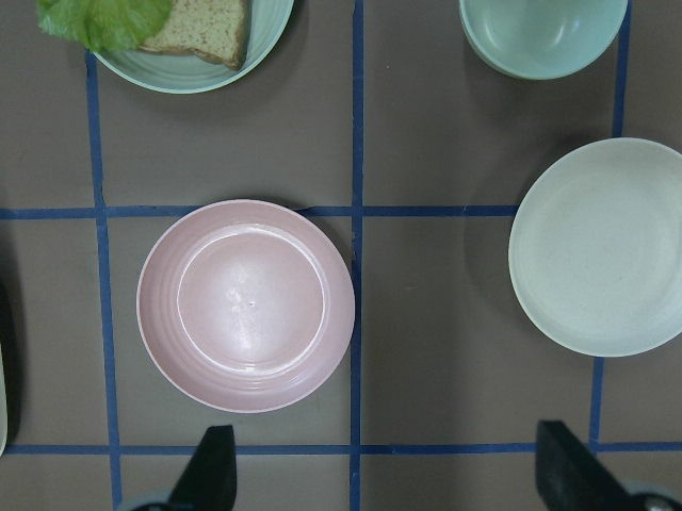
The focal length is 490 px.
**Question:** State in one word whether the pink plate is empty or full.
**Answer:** Empty

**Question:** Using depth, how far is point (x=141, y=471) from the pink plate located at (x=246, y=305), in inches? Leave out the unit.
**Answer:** 8.1

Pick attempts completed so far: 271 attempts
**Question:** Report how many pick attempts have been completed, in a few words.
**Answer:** 271 attempts

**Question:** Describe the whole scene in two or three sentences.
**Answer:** Several pastel dishes sit on a grey surface marked with a grid of blue lines, including a pink plate, a whitish plate and a pale green bowl. At the top left, a light green plate holds a slice of bread and some lettuce. Dark gripper fingers show along the bottom edge.

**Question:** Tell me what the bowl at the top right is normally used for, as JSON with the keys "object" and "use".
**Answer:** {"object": "bowl", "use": "holding or serving food"}

